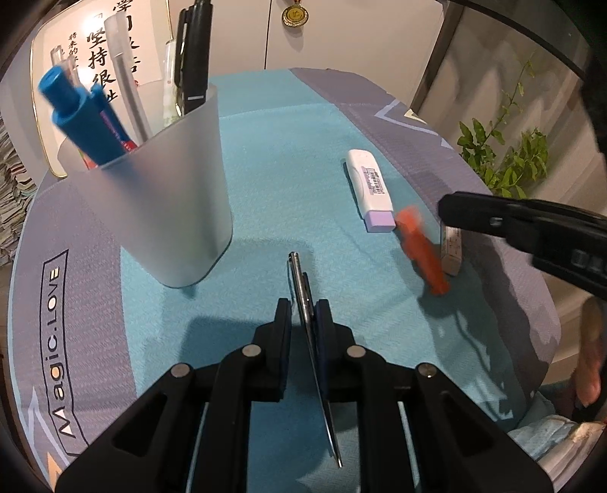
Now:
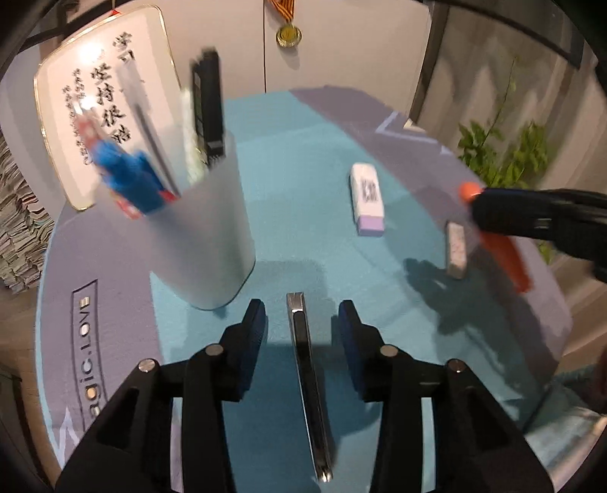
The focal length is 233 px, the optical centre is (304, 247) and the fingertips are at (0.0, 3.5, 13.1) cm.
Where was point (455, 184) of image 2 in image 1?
[454, 179]
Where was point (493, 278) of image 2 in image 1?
[487, 278]
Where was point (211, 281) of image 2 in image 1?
[180, 254]
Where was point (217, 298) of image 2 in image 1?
[187, 274]
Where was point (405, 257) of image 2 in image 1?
[396, 246]
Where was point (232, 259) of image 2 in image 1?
[204, 233]
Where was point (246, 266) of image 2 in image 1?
[220, 240]
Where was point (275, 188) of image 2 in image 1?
[265, 163]
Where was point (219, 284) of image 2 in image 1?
[189, 258]
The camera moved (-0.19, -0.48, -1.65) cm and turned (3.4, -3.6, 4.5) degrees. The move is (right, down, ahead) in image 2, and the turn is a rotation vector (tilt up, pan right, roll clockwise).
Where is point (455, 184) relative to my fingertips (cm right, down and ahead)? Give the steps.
Same point in image 1: (454, 179)
Lens distortion: too large to triangulate
Depth ≈ 23.6 cm
Right of the camera ≈ 18.5 cm
Down from the camera ≈ -7.8 cm
From the fingertips = (right, down, depth) - fingertips = (18.5, -7.8, 23.6) - (0.0, 3.5, 13.1) = (18.5, -11.3, 10.5) cm
Between the fingers? no
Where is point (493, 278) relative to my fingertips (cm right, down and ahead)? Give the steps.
Same point in image 1: (487, 278)
Lens distortion: too large to triangulate
Depth ≈ 16.2 cm
Right of the camera ≈ 17.5 cm
Down from the camera ≈ 2.9 cm
From the fingertips = (right, down, depth) - fingertips = (17.5, 2.9, 16.2) - (0.0, 3.5, 13.1) = (17.5, -0.6, 3.1) cm
Between the fingers? no
